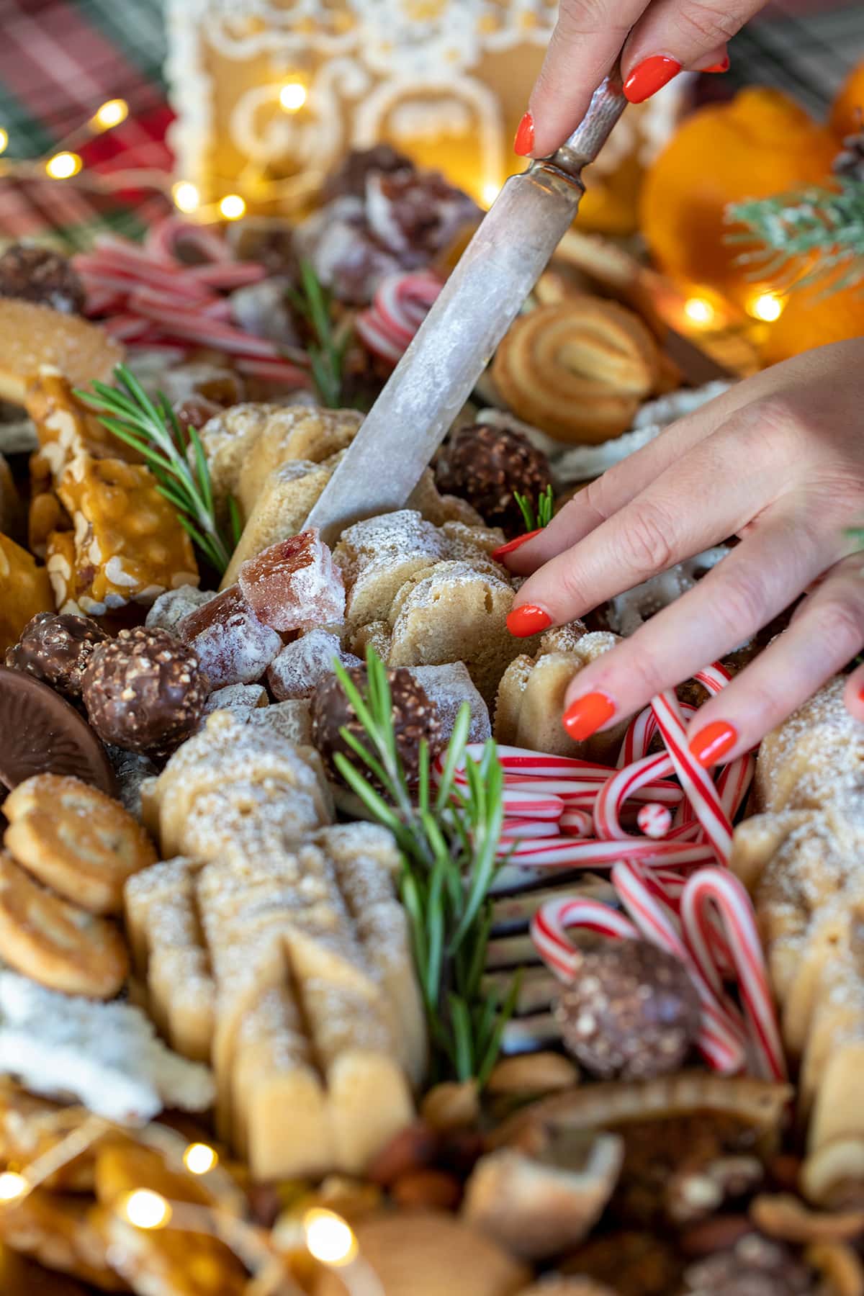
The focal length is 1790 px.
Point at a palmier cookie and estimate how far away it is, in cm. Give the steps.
Location: (578, 369)
Edge pixels: (492, 376), (658, 361)
Size in the image = sqrt((658 - 492)**2 + (376 - 361)**2) = 167 px
Actual size ~ 5.3 cm
Distance = focal length * actual size / size in the image = 1790 * 5.3 / 167 = 56.8 cm
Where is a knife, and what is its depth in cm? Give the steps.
Location: (465, 325)
Edge pixels: (329, 539), (617, 69)
Size in the image = sqrt((617 - 329)**2 + (539 - 69)**2) = 551 px
Actual size ~ 14.5 cm
Distance = focal length * actual size / size in the image = 1790 * 14.5 / 551 = 47.1 cm
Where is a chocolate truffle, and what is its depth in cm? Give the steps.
Location: (628, 1011)
Edge pixels: (567, 1047), (690, 976)
Size in the image = sqrt((690 - 567)**2 + (1047 - 976)**2) = 142 px
Actual size ~ 2.8 cm
Distance = focal length * actual size / size in the image = 1790 * 2.8 / 142 = 35.3 cm
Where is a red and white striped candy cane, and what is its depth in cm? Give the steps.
Location: (744, 957)
Edge pixels: (703, 871), (780, 1078)
Size in the image = sqrt((780 - 703)**2 + (1078 - 871)**2) = 221 px
Actual size ~ 4.6 cm
Distance = focal length * actual size / size in the image = 1790 * 4.6 / 221 = 37.3 cm
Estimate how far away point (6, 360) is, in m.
0.538
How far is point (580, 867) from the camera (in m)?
0.407
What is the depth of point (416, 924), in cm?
37.4
